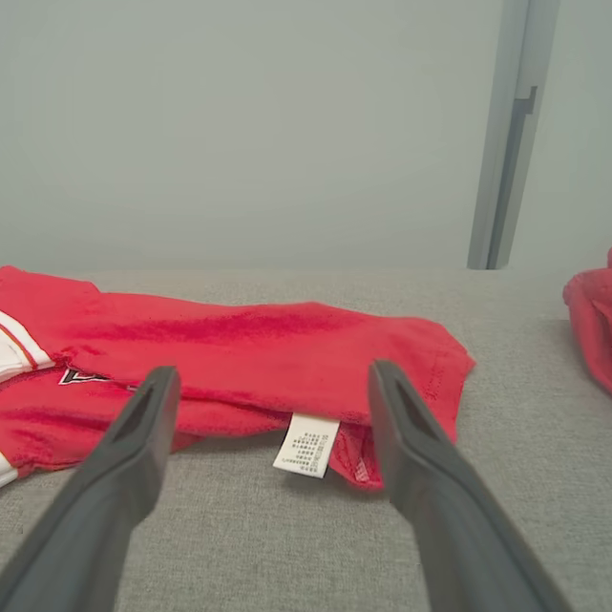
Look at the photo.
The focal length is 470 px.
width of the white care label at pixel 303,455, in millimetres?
About 23 mm.

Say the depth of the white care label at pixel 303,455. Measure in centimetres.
About 22.1 cm.

